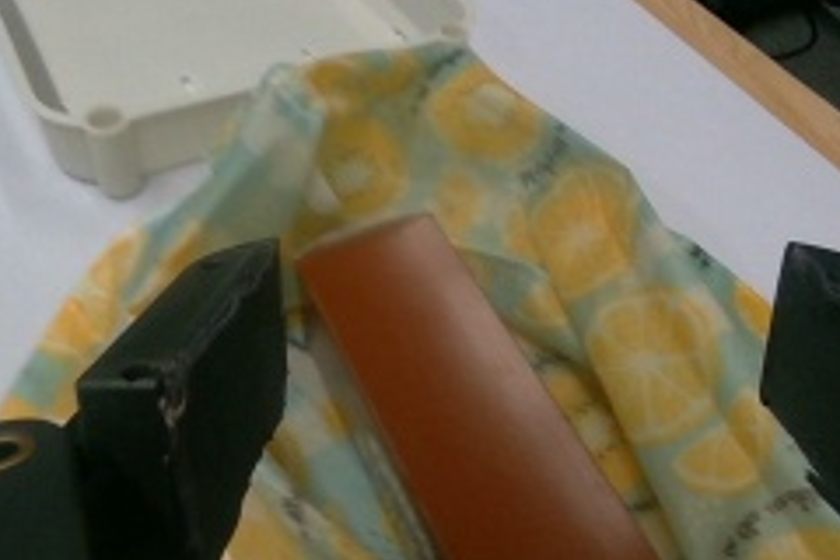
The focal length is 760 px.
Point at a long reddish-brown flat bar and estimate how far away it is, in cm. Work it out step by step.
Location: (495, 453)
Opposite edges: (429, 530), (571, 433)
Apparent span = √((571 − 429)² + (530 − 433)²) = 172 px
Actual span ≈ 4.7 cm
Depth = focal length × actual span ÷ apparent span = 760 × 4.7 ÷ 172 = 20.8 cm
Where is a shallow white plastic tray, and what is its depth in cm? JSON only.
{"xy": [89, 117], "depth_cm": 28.8}
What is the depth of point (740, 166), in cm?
39.6
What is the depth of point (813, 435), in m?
0.09
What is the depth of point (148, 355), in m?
0.07
